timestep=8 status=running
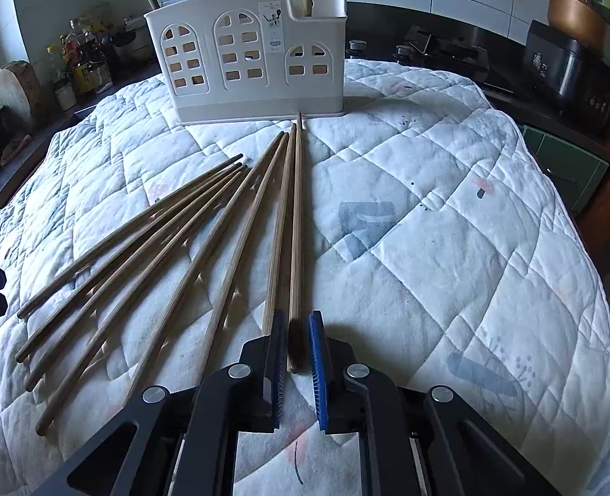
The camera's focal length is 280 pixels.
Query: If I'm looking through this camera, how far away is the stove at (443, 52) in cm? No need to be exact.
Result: 52
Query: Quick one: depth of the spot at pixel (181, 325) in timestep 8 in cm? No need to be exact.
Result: 13
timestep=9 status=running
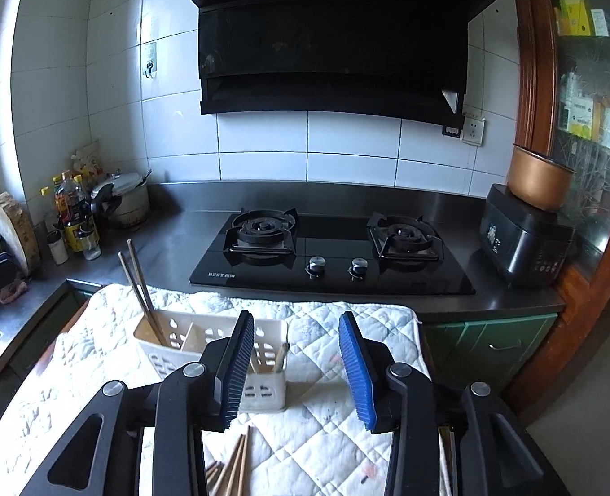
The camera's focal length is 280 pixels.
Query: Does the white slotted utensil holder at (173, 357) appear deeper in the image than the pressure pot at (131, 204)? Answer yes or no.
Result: no
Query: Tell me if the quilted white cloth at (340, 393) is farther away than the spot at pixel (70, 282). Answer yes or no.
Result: no
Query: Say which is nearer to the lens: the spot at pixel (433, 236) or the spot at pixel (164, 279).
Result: spot at pixel (164, 279)
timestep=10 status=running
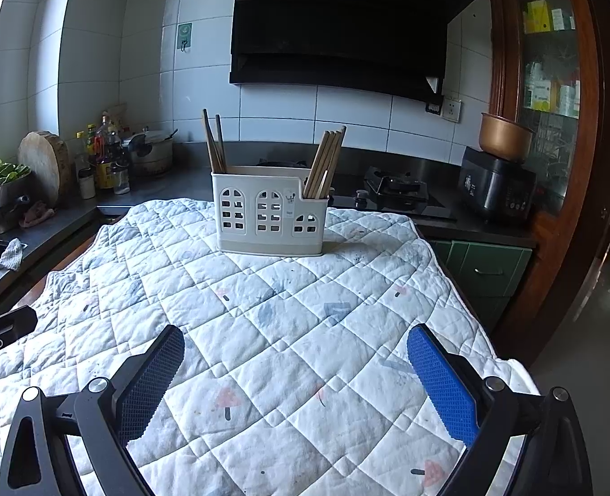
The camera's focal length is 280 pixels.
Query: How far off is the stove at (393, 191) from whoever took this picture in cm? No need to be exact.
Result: 93
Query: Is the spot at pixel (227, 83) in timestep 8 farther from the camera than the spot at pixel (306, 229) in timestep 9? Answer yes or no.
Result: no
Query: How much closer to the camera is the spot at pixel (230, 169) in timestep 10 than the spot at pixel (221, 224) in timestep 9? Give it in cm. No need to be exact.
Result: 46
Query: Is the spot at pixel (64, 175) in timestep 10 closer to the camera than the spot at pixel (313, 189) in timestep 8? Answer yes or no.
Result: no
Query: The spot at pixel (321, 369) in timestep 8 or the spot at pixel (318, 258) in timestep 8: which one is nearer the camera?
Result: spot at pixel (321, 369) in timestep 8
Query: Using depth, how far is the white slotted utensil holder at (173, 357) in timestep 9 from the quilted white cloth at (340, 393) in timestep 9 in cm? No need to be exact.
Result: 25
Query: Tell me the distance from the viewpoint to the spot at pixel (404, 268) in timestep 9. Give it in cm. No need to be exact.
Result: 72
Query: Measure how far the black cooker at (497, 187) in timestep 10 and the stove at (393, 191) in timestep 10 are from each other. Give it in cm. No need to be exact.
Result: 38
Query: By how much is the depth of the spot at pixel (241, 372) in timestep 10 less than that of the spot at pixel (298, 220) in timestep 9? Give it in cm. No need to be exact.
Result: 70
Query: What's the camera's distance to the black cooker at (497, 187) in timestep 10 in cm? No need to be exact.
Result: 76
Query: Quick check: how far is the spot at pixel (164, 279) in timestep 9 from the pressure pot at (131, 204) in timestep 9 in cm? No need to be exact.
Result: 42
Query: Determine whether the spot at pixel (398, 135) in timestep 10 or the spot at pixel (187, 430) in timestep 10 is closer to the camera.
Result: spot at pixel (187, 430) in timestep 10
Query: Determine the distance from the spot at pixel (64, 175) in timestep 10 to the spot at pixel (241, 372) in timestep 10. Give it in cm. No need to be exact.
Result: 90
